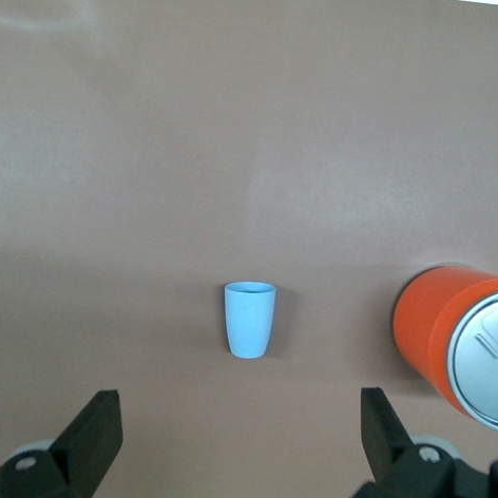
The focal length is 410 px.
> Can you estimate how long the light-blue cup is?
Roughly 11.9 centimetres
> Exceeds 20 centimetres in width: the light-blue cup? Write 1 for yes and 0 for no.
0
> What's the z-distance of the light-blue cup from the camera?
Roughly 60.0 centimetres
